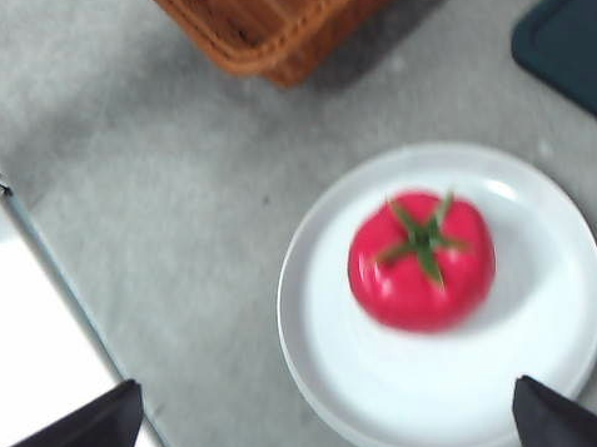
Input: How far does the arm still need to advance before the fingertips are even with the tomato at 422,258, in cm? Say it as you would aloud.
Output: Seventeen centimetres
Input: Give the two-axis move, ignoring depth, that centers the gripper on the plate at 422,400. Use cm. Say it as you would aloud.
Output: Right by five centimetres, down by twelve centimetres
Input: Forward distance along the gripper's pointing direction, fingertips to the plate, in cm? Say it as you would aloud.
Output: Seventeen centimetres
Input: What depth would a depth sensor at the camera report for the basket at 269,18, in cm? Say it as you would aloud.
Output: Forty-six centimetres
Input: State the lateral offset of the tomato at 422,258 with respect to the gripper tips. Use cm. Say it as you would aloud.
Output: Right by five centimetres
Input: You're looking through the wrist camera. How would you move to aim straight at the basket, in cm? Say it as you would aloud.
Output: Left by five centimetres, up by nine centimetres
